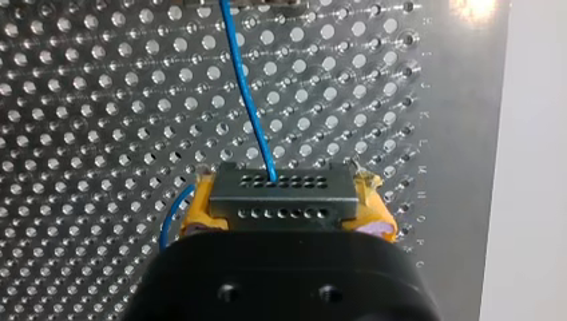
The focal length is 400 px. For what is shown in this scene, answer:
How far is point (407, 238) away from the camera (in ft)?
1.018

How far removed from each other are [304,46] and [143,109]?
12.5 cm

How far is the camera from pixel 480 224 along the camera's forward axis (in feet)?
0.983

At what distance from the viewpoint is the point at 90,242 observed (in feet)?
1.127

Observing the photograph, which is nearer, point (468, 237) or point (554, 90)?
point (554, 90)

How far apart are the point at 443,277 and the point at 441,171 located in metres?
0.091

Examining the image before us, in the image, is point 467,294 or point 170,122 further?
point 467,294

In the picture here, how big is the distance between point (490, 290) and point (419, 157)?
0.143m

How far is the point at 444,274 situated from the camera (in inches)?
12.54

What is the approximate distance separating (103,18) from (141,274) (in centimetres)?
21.0

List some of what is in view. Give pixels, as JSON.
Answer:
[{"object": "connector", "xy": [281, 197]}]

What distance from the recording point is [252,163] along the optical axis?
30.1 cm

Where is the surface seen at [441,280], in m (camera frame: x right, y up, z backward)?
(0.127, -0.092, -0.321)

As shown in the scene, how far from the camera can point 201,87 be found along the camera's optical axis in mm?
285

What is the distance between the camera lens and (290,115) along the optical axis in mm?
285

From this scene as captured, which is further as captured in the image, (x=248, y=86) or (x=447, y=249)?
(x=447, y=249)

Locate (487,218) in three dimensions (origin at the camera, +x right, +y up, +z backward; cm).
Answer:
(15.2, -4.0, -29.8)

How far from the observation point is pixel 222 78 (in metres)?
0.280
